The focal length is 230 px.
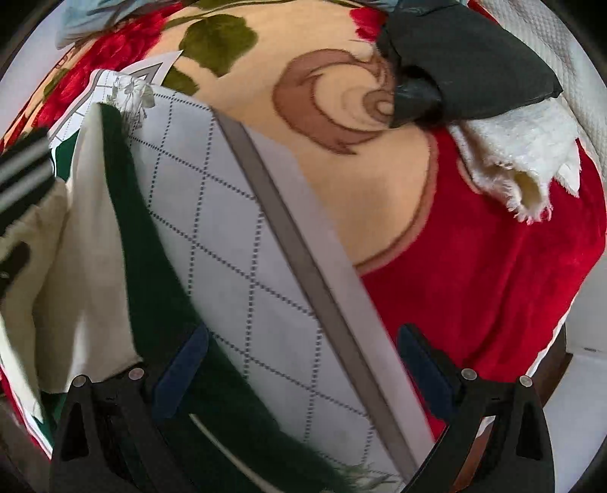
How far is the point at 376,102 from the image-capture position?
14.5 centimetres

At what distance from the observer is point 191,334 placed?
0.08 meters

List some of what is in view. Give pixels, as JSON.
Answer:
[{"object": "quilted mat", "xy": [235, 242]}]
